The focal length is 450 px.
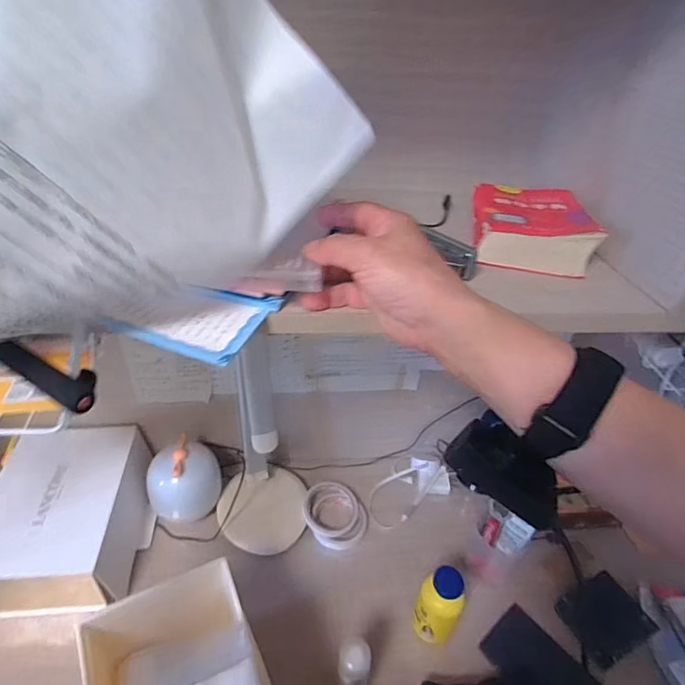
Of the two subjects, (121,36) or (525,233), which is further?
(525,233)

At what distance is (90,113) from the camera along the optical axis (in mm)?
201

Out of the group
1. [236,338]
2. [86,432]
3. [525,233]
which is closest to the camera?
[236,338]

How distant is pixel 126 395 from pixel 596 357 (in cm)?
65.5

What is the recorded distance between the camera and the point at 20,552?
57.5cm

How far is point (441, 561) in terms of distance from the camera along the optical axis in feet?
2.343

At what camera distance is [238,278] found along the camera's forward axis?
288mm

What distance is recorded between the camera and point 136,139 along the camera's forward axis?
21.6 cm

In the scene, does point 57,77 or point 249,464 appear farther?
point 249,464

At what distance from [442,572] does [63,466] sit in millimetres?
567

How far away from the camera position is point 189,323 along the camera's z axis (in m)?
0.307

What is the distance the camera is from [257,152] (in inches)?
10.45

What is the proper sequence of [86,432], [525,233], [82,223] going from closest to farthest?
[82,223], [525,233], [86,432]

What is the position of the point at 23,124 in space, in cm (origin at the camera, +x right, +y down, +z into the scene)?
(-14.1, -9.6, 18.8)

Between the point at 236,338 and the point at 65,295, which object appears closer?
the point at 65,295

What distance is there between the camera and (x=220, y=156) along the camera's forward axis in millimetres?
245

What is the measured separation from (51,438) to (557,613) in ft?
2.658

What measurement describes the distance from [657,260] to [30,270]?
448 mm

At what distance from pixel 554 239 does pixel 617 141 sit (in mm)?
126

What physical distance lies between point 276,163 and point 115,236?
104 millimetres

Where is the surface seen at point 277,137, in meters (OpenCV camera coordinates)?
(-0.040, -0.124, 0.266)

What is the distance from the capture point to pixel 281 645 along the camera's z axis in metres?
0.614

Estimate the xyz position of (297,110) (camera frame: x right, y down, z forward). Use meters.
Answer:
(-0.028, -0.138, 0.263)
